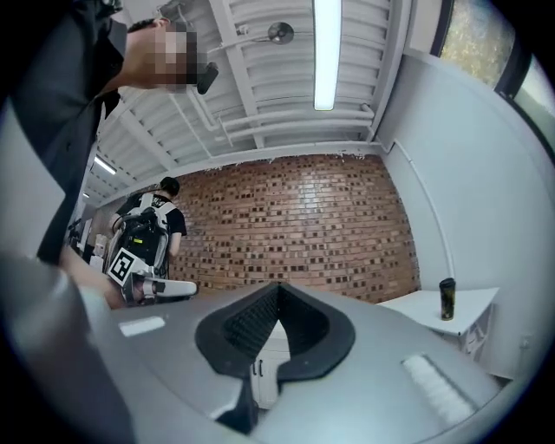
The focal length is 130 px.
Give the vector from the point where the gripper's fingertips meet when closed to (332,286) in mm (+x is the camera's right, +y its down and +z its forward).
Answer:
(452, 527, 901)

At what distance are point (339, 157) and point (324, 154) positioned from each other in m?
0.194

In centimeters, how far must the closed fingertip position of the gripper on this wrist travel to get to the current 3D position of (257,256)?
114.1

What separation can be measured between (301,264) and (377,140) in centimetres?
189.9

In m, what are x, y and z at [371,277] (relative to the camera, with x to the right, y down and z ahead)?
(0.815, 0.522, 0.981)

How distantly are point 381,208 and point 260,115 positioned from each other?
168.3 centimetres

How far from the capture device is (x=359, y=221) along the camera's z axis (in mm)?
1184

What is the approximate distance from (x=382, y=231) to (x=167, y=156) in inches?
135.52

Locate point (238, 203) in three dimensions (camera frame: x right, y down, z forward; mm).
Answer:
(-468, -175, 1434)

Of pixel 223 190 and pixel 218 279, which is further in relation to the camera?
pixel 223 190

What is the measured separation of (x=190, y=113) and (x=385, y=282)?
3.023m

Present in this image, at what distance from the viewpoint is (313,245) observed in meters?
1.161

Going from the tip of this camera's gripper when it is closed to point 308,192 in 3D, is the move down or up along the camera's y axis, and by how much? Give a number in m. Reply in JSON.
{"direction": "up", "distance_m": 0.330}

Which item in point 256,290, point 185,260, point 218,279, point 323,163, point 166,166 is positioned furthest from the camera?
point 166,166

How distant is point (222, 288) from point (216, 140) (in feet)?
5.769

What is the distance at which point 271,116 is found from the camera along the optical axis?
1.256m

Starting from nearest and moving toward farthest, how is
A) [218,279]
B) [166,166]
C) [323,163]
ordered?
[218,279]
[323,163]
[166,166]

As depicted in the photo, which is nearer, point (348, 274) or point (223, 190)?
point (348, 274)

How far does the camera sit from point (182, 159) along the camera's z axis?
206.6 cm

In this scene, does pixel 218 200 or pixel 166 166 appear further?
pixel 166 166

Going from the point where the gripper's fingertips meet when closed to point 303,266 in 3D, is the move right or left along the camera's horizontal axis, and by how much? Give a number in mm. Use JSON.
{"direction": "right", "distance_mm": 205}

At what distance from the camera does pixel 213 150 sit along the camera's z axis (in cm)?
190.8

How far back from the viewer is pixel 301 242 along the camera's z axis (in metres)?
1.187

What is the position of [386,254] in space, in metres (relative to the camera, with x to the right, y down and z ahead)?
(1.007, 0.340, 1.029)

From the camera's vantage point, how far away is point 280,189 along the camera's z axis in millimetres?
1431

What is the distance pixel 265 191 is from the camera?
1.448m

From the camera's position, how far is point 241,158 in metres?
1.687
